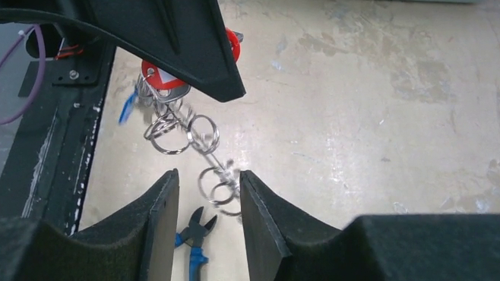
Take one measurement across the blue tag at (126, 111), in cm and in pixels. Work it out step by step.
Physical span ≈ 4.9 cm
Opposite edges: (122, 124), (133, 93)
Span in pixels = sqrt((133 - 122)^2 + (124 - 93)^2) = 33 px
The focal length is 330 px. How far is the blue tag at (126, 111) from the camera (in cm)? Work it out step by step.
Distance from the camera = focal length * physical span / span in pixels = 330 * 4.9 / 33 = 49.0 cm
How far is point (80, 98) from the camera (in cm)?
47.7
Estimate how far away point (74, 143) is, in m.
0.44
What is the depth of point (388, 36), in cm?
50.1
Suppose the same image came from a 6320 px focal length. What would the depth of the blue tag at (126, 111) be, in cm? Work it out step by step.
Distance from the camera = focal length * physical span / span in pixels = 6320 * 4.9 / 33 = 938.4 cm
